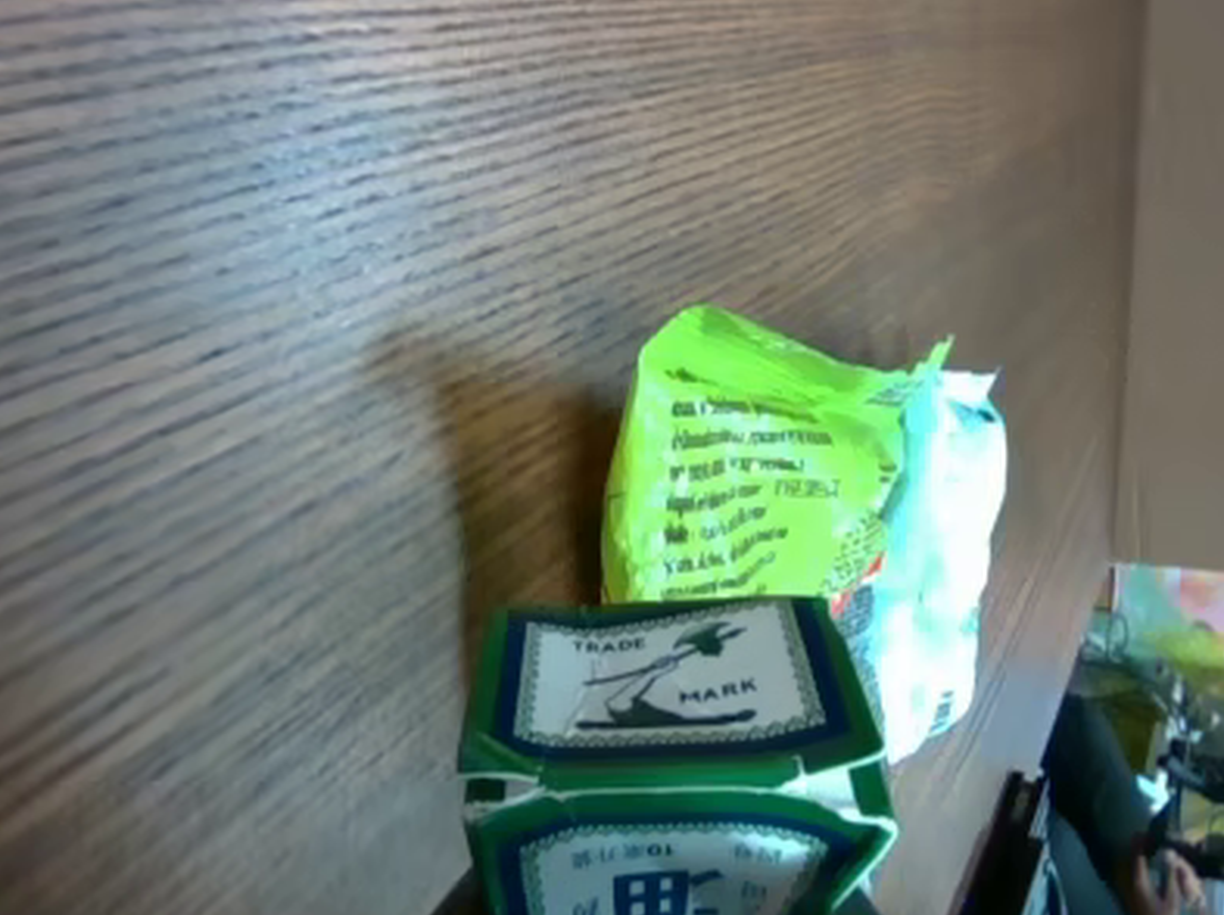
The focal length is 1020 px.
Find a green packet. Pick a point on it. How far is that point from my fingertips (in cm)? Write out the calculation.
Where the fingertips would meet: pixel (651, 904), depth ≈ 9.5 cm
Green packet: pixel (668, 760), depth ≈ 7.2 cm
Forward = object depth − fingertip depth = 7.2 − 9.5 = -2.3 cm
Right of the fingertips ≈ 0.1 cm
Down from the fingertips ≈ -1.8 cm
Distance = √(forward² + right² + down²) = √((-2.3)² + 0.1² + (-1.8)²) = 2.9 cm
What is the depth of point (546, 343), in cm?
16.3
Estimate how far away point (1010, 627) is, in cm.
50.8
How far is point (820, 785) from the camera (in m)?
0.07
